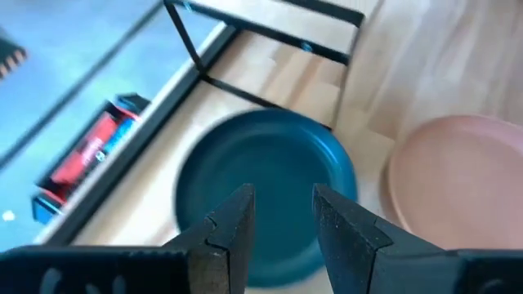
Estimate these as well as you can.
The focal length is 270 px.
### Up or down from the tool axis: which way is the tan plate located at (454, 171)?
Down

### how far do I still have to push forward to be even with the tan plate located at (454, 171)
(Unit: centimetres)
18.1 cm

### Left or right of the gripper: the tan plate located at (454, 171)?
Right

